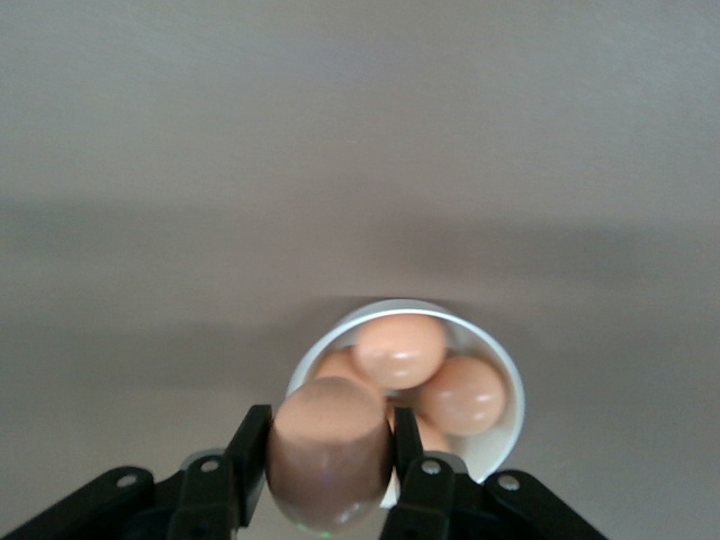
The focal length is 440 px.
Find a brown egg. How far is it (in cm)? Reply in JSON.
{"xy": [398, 351], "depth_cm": 21.2}
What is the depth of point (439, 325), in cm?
23.1
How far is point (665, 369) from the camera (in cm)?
26.1
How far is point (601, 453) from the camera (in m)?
0.28
